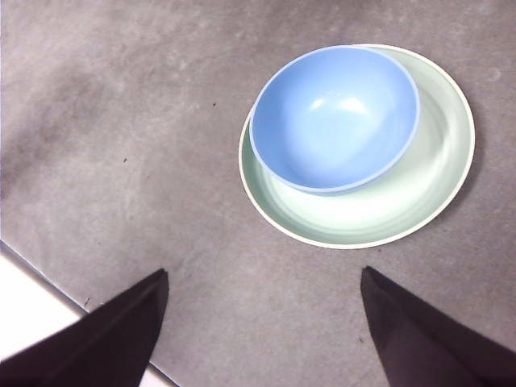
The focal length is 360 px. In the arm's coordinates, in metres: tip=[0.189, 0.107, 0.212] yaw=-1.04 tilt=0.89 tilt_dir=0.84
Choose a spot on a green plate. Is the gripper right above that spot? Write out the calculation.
Green plate: pixel (372, 215)
Going straight down, the gripper lands at: (348, 334)
Offset right in the image ≈ 0.030 m
Offset up in the image ≈ 0.093 m
Image right, in the arm's axes = (cos(yaw), sin(yaw)) = (cos(-1.04), sin(-1.04)) = (0.506, -0.862)
Image up, in the arm's axes = (-sin(yaw), cos(yaw)) = (0.862, 0.506)
Move = offset right · image right + offset up · image up = 0.030 · (0.506, -0.862) + 0.093 · (0.862, 0.506) = (0.095, 0.021) m
Goal = tip + move = (0.189, 0.107) + (0.095, 0.021) = (0.284, 0.128) m
Distance to move = √(0.095² + 0.021²) = 0.097 m
Lined up (within 0.02 m)? 0.097 ≥ 0.02, so no
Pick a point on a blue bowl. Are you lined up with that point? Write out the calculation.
Blue bowl: pixel (335, 116)
Going straight down, the gripper lands at: (348, 334)
Offset right in the image ≈ 0.008 m (as if seen from straight overhead; perspective puts the point's pixel left of the landing spot)
Offset up in the image ≈ 0.198 m
Image right, in the arm's axes = (cos(yaw), sin(yaw)) = (cos(-1.04), sin(-1.04)) = (0.506, -0.862)
Image up, in the arm's axes = (-sin(yaw), cos(yaw)) = (0.862, 0.506)
Move = offset right · image right + offset up · image up = 0.008 · (0.506, -0.862) + 0.198 · (0.862, 0.506) = (0.175, 0.093) m
Goal = tip + move = (0.189, 0.107) + (0.175, 0.093) = (0.364, 0.200) m
Distance to move = √(0.175² + 0.093²) = 0.198 m
Lined up (within 0.02 m)? 0.198 ≥ 0.02, so no
